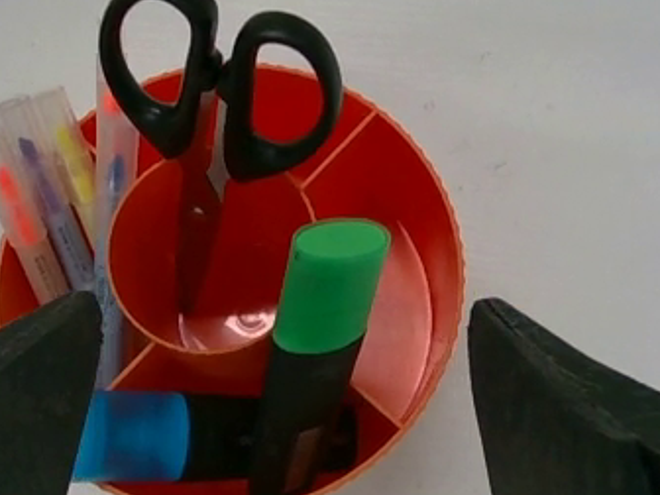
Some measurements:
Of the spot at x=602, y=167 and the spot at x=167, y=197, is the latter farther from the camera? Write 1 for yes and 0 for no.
0

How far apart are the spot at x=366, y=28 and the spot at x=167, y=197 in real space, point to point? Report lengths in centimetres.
17.8 centimetres

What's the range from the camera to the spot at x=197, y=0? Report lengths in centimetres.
18.3 centimetres

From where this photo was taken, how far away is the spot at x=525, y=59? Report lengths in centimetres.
36.6 centimetres

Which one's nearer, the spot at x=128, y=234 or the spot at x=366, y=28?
the spot at x=128, y=234

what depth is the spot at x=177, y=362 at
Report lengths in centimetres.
22.4 centimetres

